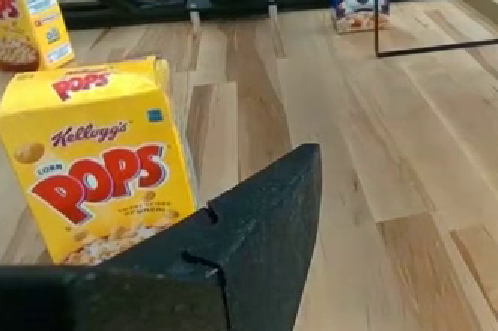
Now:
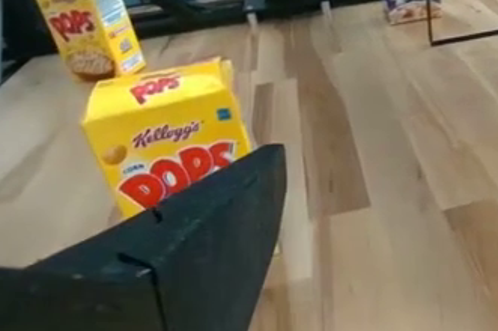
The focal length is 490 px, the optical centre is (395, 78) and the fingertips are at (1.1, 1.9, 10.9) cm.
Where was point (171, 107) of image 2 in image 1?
[98, 105]
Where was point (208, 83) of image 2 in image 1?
[140, 82]
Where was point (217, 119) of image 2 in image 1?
[147, 120]
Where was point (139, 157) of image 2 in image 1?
[57, 157]
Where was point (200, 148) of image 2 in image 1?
[127, 150]
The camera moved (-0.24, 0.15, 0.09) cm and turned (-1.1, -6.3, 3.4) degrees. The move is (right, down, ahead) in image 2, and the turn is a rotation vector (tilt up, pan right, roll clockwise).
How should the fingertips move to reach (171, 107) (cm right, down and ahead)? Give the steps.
Same point in image 1: (98, 105)
Lens distortion: small
Without the rotation = (98, 105) rotated by (1.1, 6.3, -3.4) degrees = (169, 109)
Disparity in x = 169 - 171 = -2 px, too small to triangulate
Depth by eye: about 24.3 cm
Right of the camera = (x - centre x) * depth / focal length = (171 - 395) * 24.3 / 490 = -11.1 cm
Down from the camera = (y - centre y) * depth / focal length = (107 - 78) * 24.3 / 490 = 1.4 cm
From the fingertips = (right, down, depth) - fingertips = (-11.1, 1.4, 24.3) - (1.1, 1.9, 10.9) = (-12.2, -0.5, 13.4) cm
Between the fingers? no
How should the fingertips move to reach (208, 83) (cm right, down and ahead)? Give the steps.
Same point in image 1: (140, 82)
Lens distortion: small
Without the rotation = (140, 82) rotated by (1.1, 6.3, -3.4) degrees = (205, 85)
Disparity in x = 205 - 208 = -3 px, too small to triangulate
Depth by eye: about 25.2 cm
Right of the camera = (x - centre x) * depth / focal length = (208 - 395) * 25.2 / 490 = -9.6 cm
Down from the camera = (y - centre y) * depth / focal length = (83 - 78) * 25.2 / 490 = 0.3 cm
From the fingertips = (right, down, depth) - fingertips = (-9.6, 0.3, 25.2) - (1.1, 1.9, 10.9) = (-10.7, -1.6, 14.3) cm
Between the fingers? no
